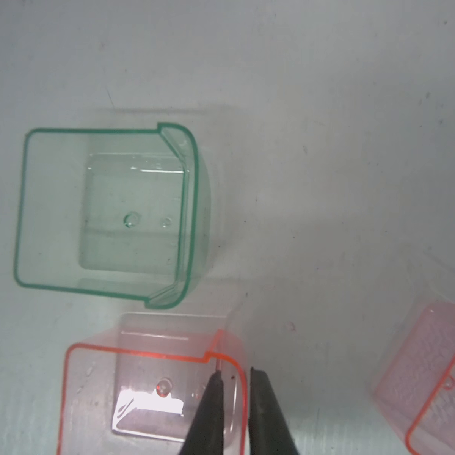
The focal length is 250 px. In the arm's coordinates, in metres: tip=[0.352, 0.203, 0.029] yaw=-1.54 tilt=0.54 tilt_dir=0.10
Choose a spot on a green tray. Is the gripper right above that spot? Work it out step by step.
Green tray: pixel (105, 212)
Where the gripper would land: (229, 364)
Error right in the image ≈ -0.057 m
Error up in the image ≈ 0.062 m
Image right, in the arm's axes = (cos(yaw), sin(yaw)) = (cos(-1.54), sin(-1.54)) = (0.031, -1.000)
Image up, in the arm's axes = (-sin(yaw), cos(yaw)) = (1.000, 0.031)
Move = error right · image right + error up · image up = -0.057 · (0.031, -1.000) + 0.062 · (1.000, 0.031) = (0.060, 0.059) m
New position = tip + move = (0.352, 0.203) + (0.060, 0.059) = (0.412, 0.262) m
Distance to move = √(0.060² + 0.059²) = 0.084 m
Lined up (within 0.02 m)? 0.084 ≥ 0.02, so no
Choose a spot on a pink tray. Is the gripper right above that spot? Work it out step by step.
Pink tray: pixel (115, 378)
Where the gripper would land: (229, 364)
Error right in the image ≈ -0.050 m
Error up in the image ≈ -0.007 m
Image right, in the arm's axes = (cos(yaw), sin(yaw)) = (cos(-1.54), sin(-1.54)) = (0.031, -1.000)
Image up, in the arm's axes = (-sin(yaw), cos(yaw)) = (1.000, 0.031)
Move = error right · image right + error up · image up = -0.050 · (0.031, -1.000) + (-0.007) · (1.000, 0.031) = (-0.009, 0.050) m
New position = tip + move = (0.352, 0.203) + (-0.009, 0.050) = (0.343, 0.253) m
Distance to move = √((-0.009)² + 0.050²) = 0.051 m
Lined up (within 0.02 m)? 0.051 ≥ 0.02, so no
